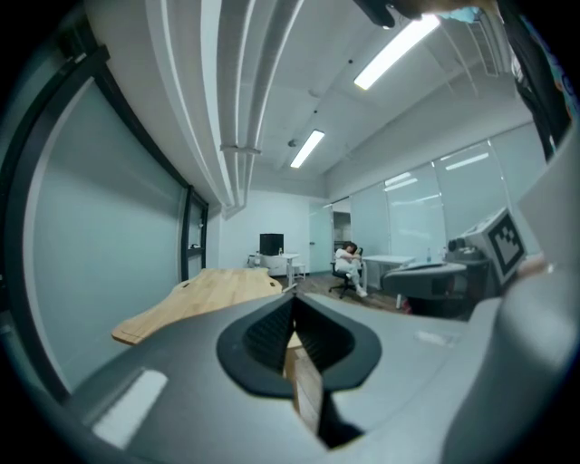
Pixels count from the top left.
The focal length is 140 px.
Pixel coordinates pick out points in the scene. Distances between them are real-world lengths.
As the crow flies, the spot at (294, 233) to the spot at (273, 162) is 2.4 meters.
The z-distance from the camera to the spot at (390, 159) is 2.6 meters.
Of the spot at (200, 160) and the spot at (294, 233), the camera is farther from the spot at (294, 233).
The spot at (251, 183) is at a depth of 4.2 meters.
